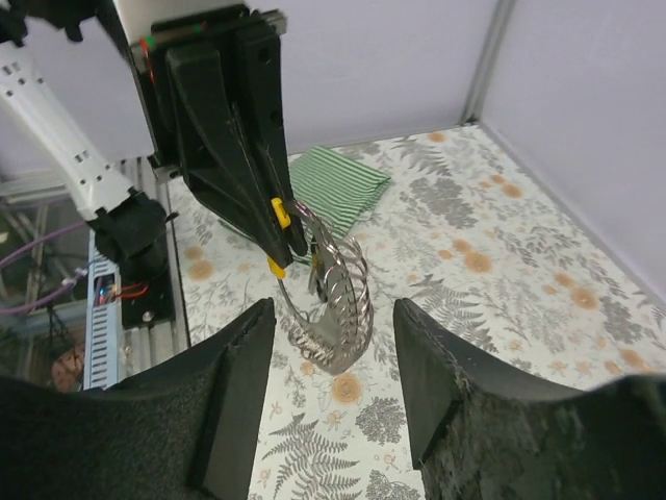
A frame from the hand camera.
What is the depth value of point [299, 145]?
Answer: 0.915 m
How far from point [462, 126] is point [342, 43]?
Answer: 0.347 m
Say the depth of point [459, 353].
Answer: 0.092 m
